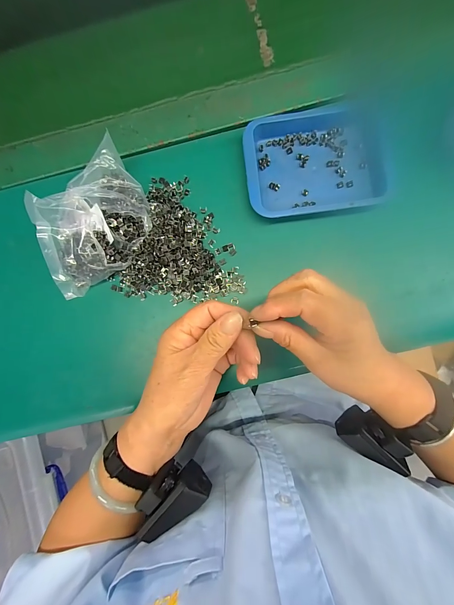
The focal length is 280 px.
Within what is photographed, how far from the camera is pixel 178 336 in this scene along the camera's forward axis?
22.3cm

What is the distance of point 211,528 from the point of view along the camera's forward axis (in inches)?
8.49

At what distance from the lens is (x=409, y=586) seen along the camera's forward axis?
0.167 metres

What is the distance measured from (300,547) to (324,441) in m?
0.122

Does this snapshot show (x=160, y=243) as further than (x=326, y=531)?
Yes

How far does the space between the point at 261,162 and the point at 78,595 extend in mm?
429

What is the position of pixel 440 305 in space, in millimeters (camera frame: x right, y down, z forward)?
(234, 3, 306)

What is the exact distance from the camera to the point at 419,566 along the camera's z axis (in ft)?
0.579

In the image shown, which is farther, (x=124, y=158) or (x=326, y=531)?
(x=124, y=158)

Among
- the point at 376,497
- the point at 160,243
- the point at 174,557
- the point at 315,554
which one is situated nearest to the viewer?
the point at 315,554

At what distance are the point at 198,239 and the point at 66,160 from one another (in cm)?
20.1

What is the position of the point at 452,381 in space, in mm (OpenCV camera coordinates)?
(745, 263, 921)

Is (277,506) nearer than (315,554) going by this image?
No

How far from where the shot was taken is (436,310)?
1.000ft

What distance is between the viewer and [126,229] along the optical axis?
0.315 meters

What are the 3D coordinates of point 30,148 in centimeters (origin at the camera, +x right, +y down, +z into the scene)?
(-25.3, -19.8, 35.9)

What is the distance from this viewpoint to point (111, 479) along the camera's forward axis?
0.239 meters

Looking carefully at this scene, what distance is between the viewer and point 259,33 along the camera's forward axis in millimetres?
354

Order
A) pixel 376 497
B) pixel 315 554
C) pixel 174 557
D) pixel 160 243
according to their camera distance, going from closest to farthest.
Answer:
pixel 315 554, pixel 174 557, pixel 376 497, pixel 160 243

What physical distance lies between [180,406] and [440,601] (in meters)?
0.190

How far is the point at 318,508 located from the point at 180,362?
0.525 ft

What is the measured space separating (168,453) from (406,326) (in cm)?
28.1

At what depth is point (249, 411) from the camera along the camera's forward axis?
400 millimetres
